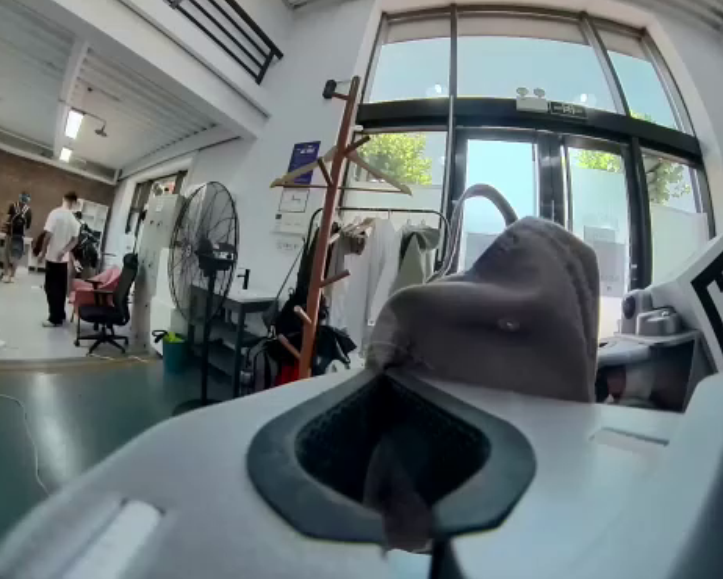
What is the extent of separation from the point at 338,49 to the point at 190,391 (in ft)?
11.234

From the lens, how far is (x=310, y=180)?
5.858 feet

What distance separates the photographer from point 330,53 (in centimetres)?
177.2

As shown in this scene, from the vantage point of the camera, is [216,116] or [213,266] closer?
[213,266]

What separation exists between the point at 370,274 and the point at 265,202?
4.403ft

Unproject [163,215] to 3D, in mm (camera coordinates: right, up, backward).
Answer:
(-2088, 706, -2017)

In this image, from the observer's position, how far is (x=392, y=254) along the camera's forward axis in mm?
1254

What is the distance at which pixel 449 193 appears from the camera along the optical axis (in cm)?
163.0

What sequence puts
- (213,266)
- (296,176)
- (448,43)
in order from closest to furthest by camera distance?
(296,176)
(213,266)
(448,43)

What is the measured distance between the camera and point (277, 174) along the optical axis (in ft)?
6.356

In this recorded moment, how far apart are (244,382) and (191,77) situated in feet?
7.854

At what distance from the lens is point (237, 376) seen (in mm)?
1565

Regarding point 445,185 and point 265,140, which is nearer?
point 445,185

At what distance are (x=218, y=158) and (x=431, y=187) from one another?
250.1 centimetres

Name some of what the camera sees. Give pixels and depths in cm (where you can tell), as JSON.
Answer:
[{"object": "cap", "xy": [499, 312]}, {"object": "rack", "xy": [326, 232], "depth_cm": 62.0}]

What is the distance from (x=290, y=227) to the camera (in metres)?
1.854

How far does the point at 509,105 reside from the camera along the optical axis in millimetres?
1360

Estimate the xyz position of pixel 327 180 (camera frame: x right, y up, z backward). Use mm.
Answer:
(-94, 291, -591)
